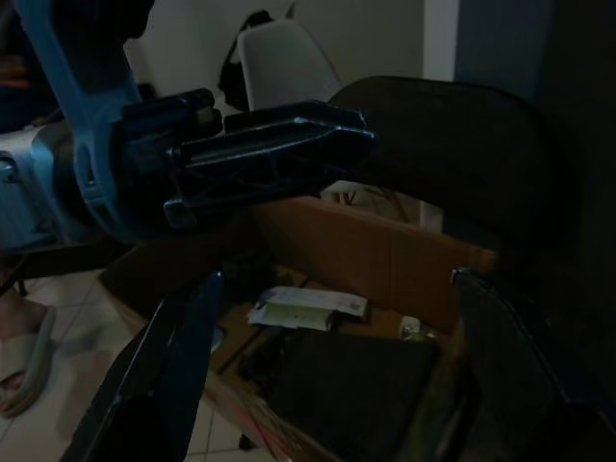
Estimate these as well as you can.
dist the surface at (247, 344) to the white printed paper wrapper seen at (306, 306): 10.1 cm.
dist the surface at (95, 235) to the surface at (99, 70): 6.1 cm.
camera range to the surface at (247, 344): 56.5 cm.
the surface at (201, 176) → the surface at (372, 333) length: 47.4 cm.
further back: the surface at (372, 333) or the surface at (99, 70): The surface at (372, 333).
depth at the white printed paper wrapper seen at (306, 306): 58.9 cm.
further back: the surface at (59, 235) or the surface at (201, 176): The surface at (59, 235).
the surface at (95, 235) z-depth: 15.1 cm.
